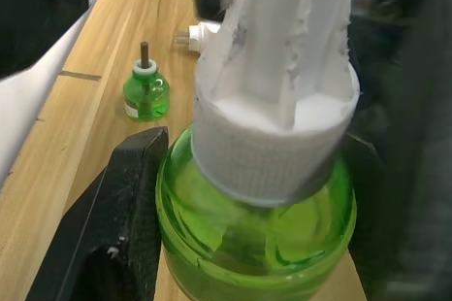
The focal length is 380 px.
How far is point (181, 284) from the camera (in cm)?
7.8
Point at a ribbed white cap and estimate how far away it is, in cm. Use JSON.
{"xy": [289, 62], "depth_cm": 5.4}
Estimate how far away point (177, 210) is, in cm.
7.0
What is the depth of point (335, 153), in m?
0.062
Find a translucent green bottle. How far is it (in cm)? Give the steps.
Position in the image: (255, 238)
Opposite edges: (158, 213), (344, 253)
Span in pixels = √((344 - 158)² + (253 - 213)²) = 190 px
Actual span ≈ 3.4 cm
Distance = focal length · actual span / span in pixels = 380 · 3.4 / 190 = 6.8 cm
